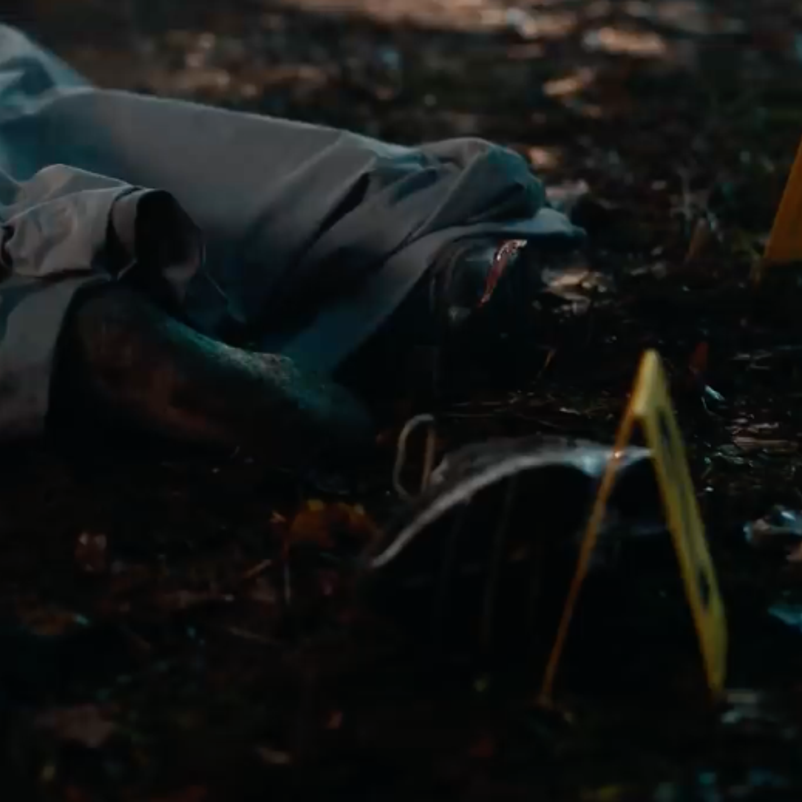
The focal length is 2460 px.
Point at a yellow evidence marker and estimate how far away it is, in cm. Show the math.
Location: (679, 524)
Edge pixels: (651, 351), (716, 697)
Apparent size = √((716 − 651)² + (697 − 351)²) = 352 px
Real size ≈ 19.1 cm
Depth = focal length × real size / apparent size = 2460 × 19.1 / 352 = 133.5 cm
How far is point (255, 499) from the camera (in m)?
1.538
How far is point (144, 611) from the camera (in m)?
1.426
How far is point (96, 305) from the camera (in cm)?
152.4
